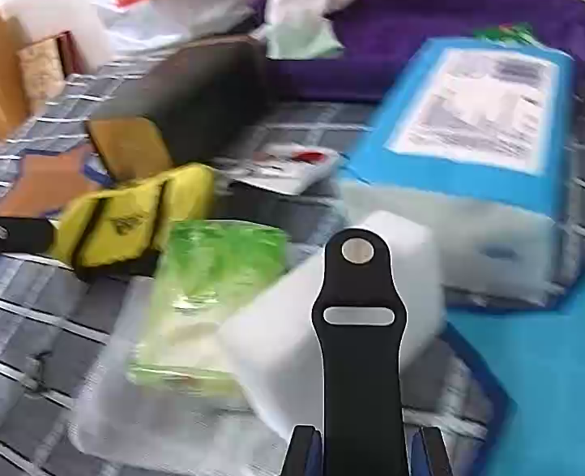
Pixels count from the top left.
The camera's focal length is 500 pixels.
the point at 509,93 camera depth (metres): 0.223
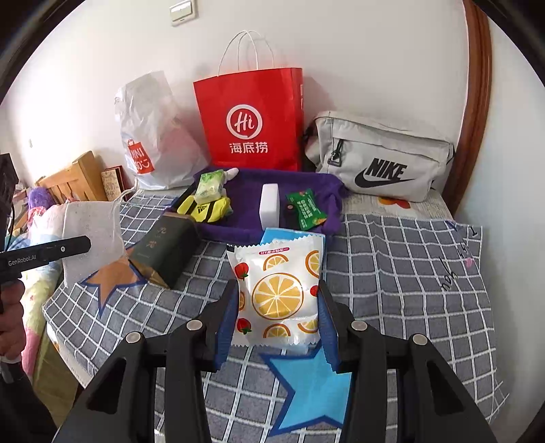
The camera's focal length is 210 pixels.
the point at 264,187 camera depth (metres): 0.393
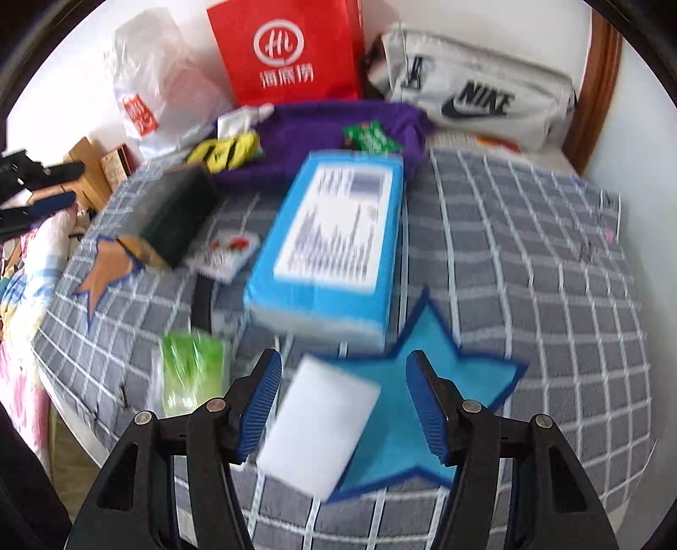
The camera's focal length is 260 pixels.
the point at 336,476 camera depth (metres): 0.120
